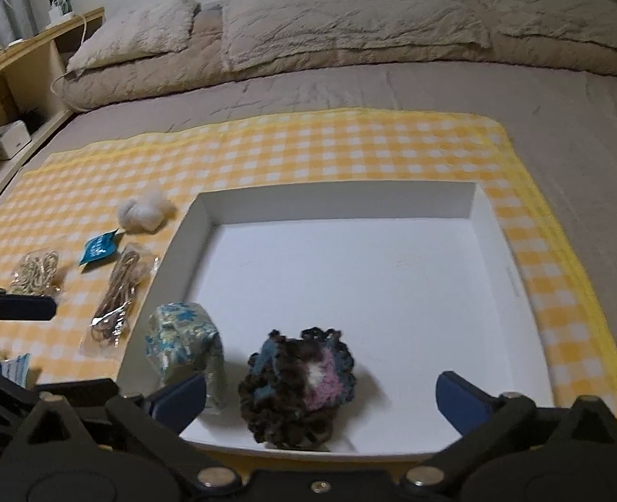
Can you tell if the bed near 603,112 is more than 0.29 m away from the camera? yes
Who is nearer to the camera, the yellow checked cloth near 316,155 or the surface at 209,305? the surface at 209,305
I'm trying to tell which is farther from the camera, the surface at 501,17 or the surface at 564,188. the surface at 501,17
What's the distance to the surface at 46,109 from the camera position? 0.836 m
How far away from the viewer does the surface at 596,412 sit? 0.061 m
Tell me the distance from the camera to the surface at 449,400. 0.108 m
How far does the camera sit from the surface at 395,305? 0.305 m
